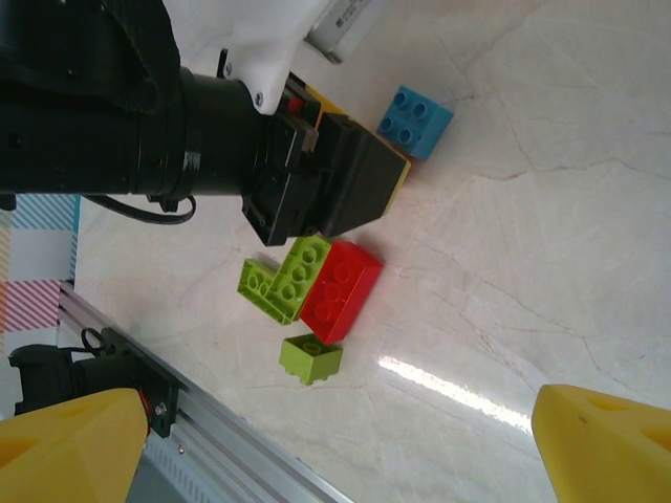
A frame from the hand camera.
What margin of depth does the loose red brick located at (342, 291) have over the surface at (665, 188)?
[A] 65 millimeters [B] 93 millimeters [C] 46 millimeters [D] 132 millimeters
[B]
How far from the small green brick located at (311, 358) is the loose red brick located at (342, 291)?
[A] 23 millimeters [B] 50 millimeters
[B]
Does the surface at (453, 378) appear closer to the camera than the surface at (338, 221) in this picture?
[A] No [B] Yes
[A]
